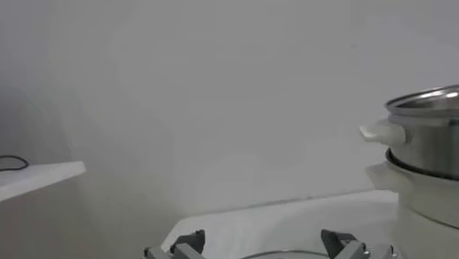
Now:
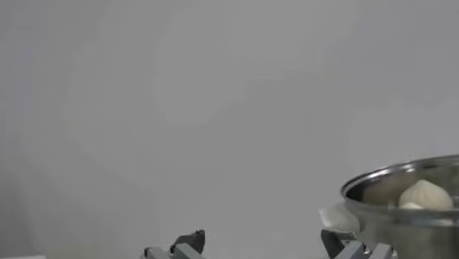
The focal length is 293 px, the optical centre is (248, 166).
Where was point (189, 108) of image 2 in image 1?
[222, 26]
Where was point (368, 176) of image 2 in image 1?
[420, 96]
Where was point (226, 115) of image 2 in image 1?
[262, 34]
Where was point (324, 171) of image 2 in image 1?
[363, 100]
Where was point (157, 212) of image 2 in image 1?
[188, 136]
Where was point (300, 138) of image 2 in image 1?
[340, 62]
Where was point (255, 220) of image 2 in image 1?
[286, 149]
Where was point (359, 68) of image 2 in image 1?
out of view
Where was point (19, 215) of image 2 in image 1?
[59, 134]
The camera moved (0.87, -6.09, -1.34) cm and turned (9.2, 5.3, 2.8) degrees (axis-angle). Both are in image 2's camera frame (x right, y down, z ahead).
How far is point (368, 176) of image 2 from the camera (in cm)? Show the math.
Match in image 1: (420, 96)
Lens distortion: small
Corrected for the turn = (420, 96) rotated by (-9.2, -5.3, -2.8) degrees = (379, 139)
Shift in y = 139 - 176 = -37 px
Pixels from centre = 139 - 166 = -27 px
Depth = (focal length * move down - pixels from centre * move ahead) / shift = (293 * (-6.09) - (-27) * (-1.34)) / (-37) = (-1784.37 - 36.18) / (-37) = -1820.55 / (-37) = 49.2 cm
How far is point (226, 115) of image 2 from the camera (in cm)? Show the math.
Match in image 1: (262, 34)
Lens distortion: small
Corrected for the turn = (262, 34) rotated by (-9.2, -5.3, -2.8) degrees = (230, 87)
Shift in y = 87 - 115 = -28 px
Pixels from centre = 87 - 166 = -79 px
Depth = (focal length * move down - pixels from centre * move ahead) / shift = (293 * (-6.09) - (-79) * (-1.34)) / (-28) = (-1784.37 - 105.86) / (-28) = -1890.23 / (-28) = 67.5 cm
